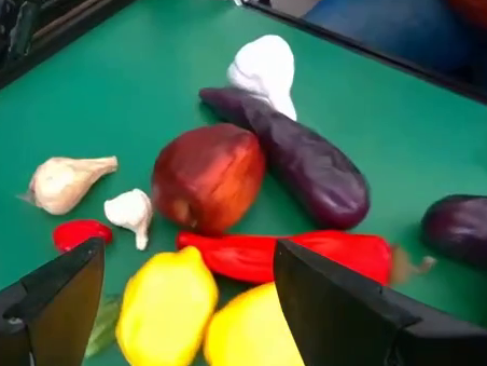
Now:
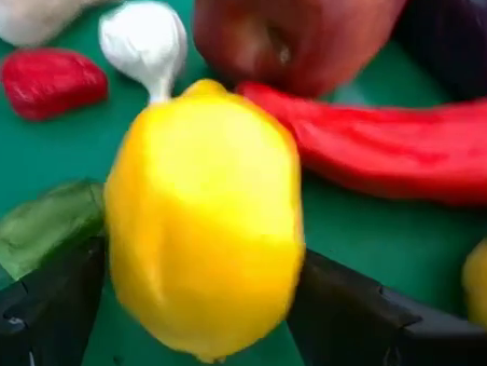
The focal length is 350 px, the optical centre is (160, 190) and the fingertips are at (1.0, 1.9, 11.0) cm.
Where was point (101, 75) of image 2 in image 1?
[108, 231]
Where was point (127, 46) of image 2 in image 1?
[121, 217]
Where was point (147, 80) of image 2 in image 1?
[133, 229]
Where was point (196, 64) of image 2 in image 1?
[158, 218]
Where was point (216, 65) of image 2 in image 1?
[167, 219]
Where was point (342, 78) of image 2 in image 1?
[230, 224]
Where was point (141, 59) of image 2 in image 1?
[128, 222]
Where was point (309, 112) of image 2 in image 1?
[213, 245]
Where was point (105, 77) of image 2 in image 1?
[110, 231]
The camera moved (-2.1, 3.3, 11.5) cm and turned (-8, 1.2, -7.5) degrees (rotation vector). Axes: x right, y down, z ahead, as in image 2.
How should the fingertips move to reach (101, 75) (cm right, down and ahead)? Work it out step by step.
Same point in image 1: (108, 231)
Lens distortion: small
Corrected for the turn = (108, 231) rotated by (8, -1.2, 7.5) degrees = (99, 175)
Disparity in y = 175 - 75 = 100 px
Pixels from centre = 175 - 190 = -15 px
Depth = (focal length * move down - pixels from centre * move ahead) / disparity = (350 * 3.3 - (-15) * 11.5) / 100 = (1155 - (-172.5)) / 100 = 1327.5 / 100 = 13.3 cm
Right of the camera = (x - centre x) * depth / focal length = (101 - 160) * 13.3 / 350 = -2.2 cm
Down from the camera = (y - centre y) * depth / focal length = (75 - 190) * 13.3 / 350 = -4.4 cm
From the fingertips = (right, down, depth) - fingertips = (-2.2, -4.4, 13.3) - (1.0, 1.9, 11.0) = (-3.2, -6.3, 2.3) cm
Would the fingertips close on that exact spot? no
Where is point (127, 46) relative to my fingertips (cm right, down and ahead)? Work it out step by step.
Same point in image 1: (121, 217)
Lens distortion: small
Corrected for the turn = (121, 217) rotated by (8, -1.2, 7.5) degrees = (114, 162)
Disparity in y = 162 - 46 = 116 px
Pixels from centre = 162 - 190 = -28 px
Depth = (focal length * move down - pixels from centre * move ahead) / disparity = (350 * 3.3 - (-28) * 11.5) / 116 = (1155 - (-322)) / 116 = 1477 / 116 = 12.7 cm
Right of the camera = (x - centre x) * depth / focal length = (127 - 160) * 12.7 / 350 = -1.2 cm
Down from the camera = (y - centre y) * depth / focal length = (46 - 190) * 12.7 / 350 = -5.2 cm
From the fingertips = (right, down, depth) - fingertips = (-1.2, -5.2, 12.7) - (1.0, 1.9, 11.0) = (-2.2, -7.1, 1.7) cm
Would the fingertips close on that exact spot? no
